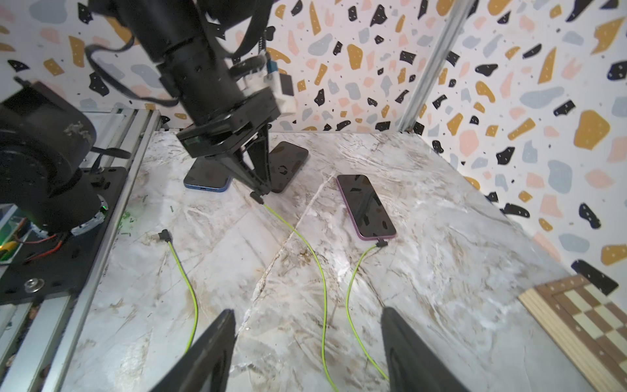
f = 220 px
- TCP approach offset of the loose plug located at x=165, y=235: 18 centimeters
- forward reach from the gripper tips to the black phone located at x=288, y=163: 37 centimeters
- the loose plug located at x=165, y=235 lateral side vs the fingertips: left
- the blue-edged phone located at x=206, y=177 lateral offset from the fingertips: left: 18 centimeters
